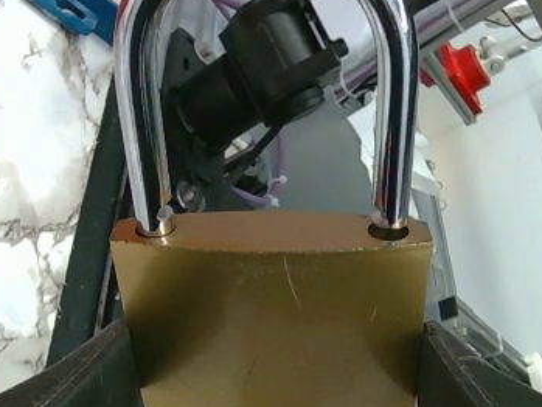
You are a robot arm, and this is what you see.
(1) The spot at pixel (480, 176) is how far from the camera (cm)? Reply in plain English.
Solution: The camera is 264.5 centimeters from the spot at pixel (480, 176).
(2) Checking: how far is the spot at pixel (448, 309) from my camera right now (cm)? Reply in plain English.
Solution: Maybe 82.0 centimeters.
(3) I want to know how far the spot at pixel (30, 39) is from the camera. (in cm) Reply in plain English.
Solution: Looks like 43.4 centimeters.
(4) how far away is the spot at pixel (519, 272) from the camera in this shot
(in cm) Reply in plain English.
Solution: Depth: 240.4 centimeters.
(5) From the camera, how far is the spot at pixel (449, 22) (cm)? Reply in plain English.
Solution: Looks like 76.2 centimeters.
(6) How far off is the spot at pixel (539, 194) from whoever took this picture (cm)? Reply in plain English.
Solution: Maybe 246.7 centimeters.
